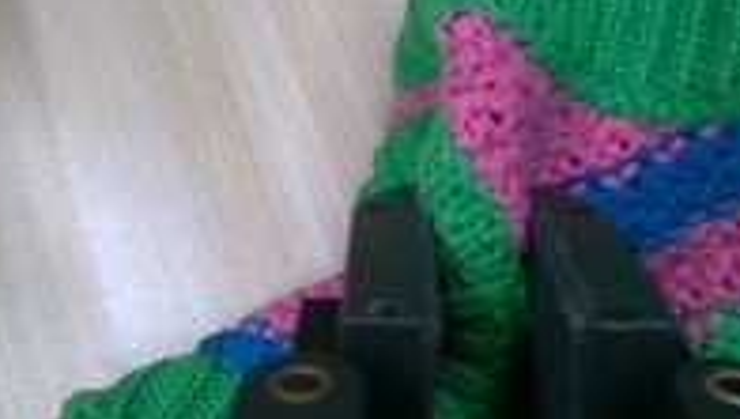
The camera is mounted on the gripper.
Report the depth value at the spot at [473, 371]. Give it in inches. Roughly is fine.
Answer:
~3 in
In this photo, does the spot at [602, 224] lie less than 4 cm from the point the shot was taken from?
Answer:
No
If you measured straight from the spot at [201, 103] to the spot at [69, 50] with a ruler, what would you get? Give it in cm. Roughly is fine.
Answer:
~3 cm
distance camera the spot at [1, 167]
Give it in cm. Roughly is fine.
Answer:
~14 cm
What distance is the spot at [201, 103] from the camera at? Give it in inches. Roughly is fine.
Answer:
~5 in
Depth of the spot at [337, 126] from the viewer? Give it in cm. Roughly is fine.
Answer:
~13 cm
